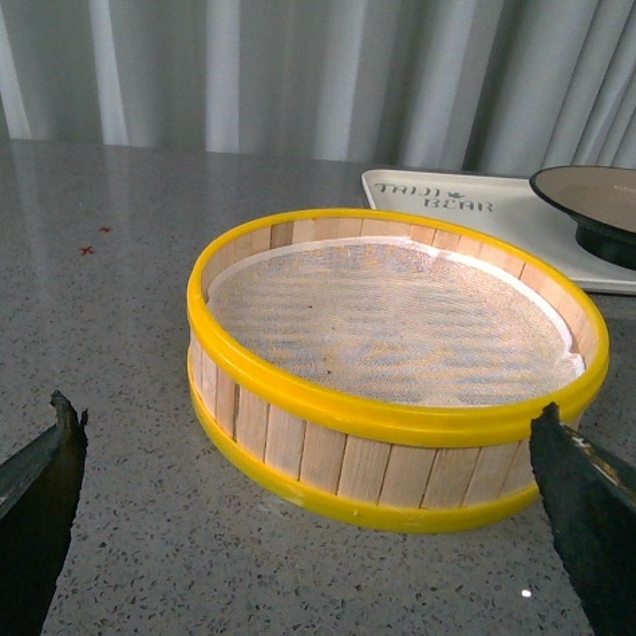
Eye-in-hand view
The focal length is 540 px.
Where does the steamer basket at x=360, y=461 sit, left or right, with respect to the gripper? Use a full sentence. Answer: To center on the steamer basket, the arm must translate right.
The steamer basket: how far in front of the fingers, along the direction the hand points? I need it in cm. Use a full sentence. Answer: Along the tool axis, the steamer basket sits beyond the tool tip by 8.2 cm.
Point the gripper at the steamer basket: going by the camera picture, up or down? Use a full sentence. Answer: Aiming the end effector at the steamer basket requires, in the camera image, a move down.
